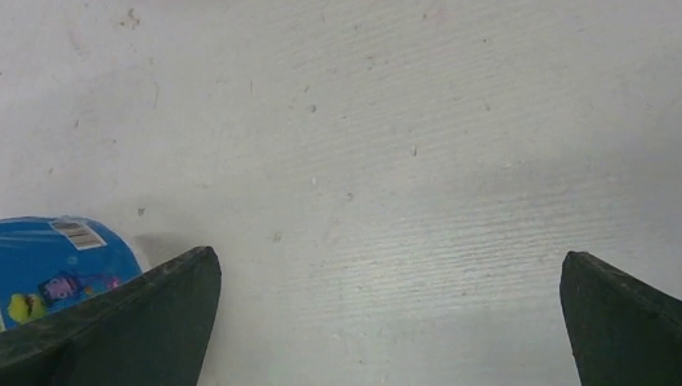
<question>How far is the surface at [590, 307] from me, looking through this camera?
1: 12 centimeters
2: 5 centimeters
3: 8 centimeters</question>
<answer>1</answer>
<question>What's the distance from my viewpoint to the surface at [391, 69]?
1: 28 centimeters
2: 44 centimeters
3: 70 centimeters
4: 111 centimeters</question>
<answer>1</answer>
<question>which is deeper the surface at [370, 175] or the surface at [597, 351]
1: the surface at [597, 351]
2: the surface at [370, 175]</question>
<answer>2</answer>
